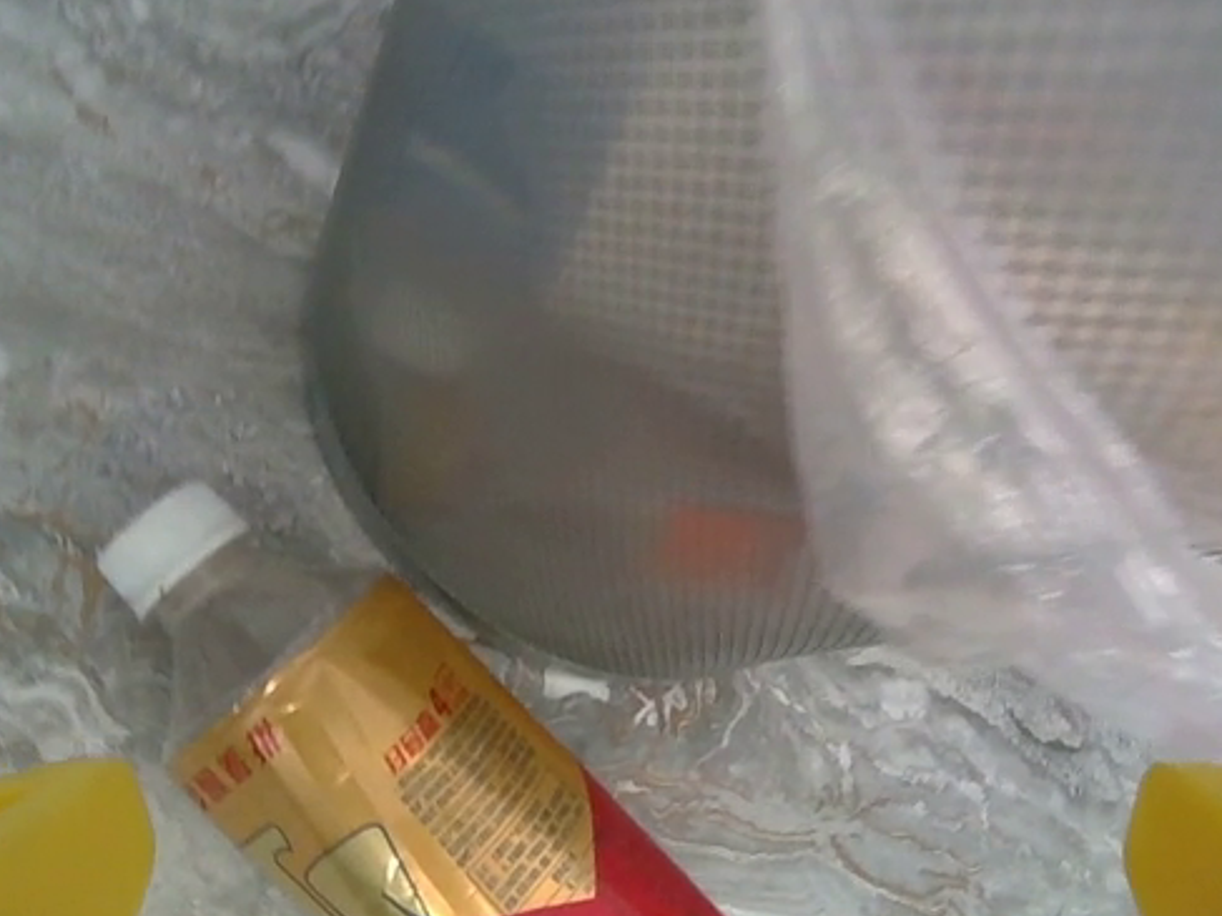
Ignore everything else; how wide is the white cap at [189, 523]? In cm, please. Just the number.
1.6

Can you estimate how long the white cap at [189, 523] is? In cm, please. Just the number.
2.8

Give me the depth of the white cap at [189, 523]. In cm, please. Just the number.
21.4

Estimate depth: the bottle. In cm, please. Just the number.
19.9

